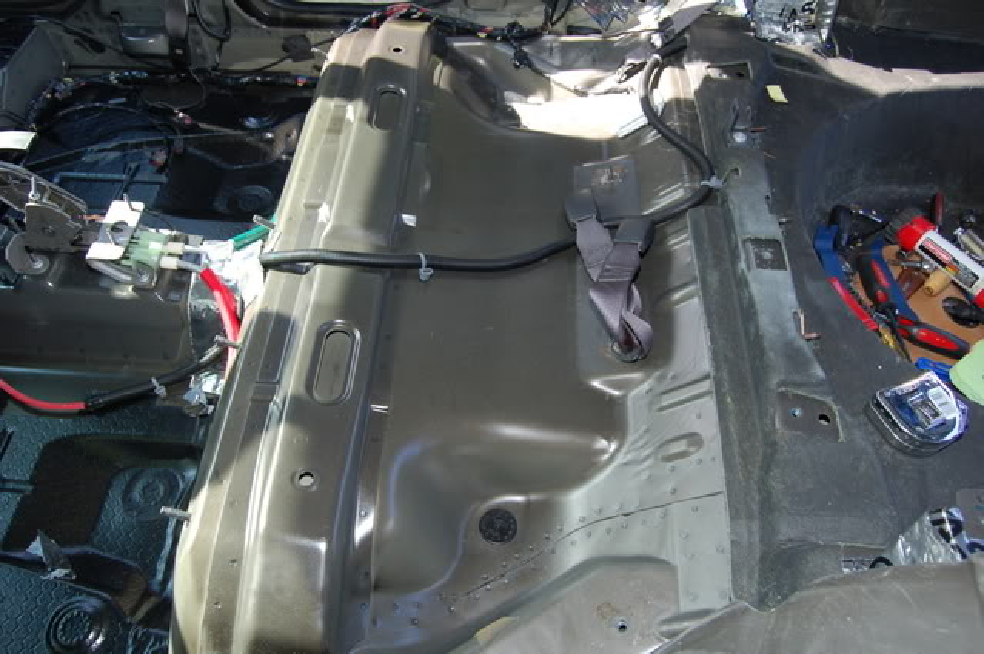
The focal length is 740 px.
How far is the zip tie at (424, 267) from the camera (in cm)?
116.7
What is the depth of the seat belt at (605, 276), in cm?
115.1
